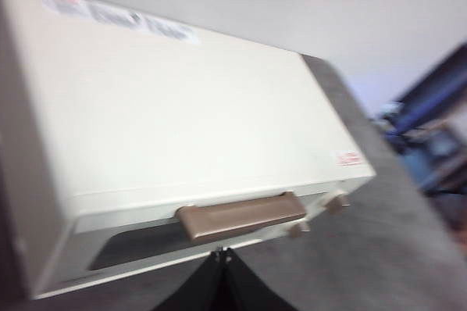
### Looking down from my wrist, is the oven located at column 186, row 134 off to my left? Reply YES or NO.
YES

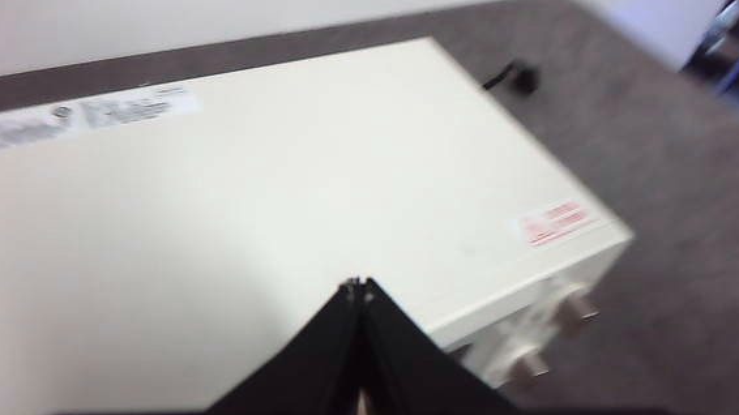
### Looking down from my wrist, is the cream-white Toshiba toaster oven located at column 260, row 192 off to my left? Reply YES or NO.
YES

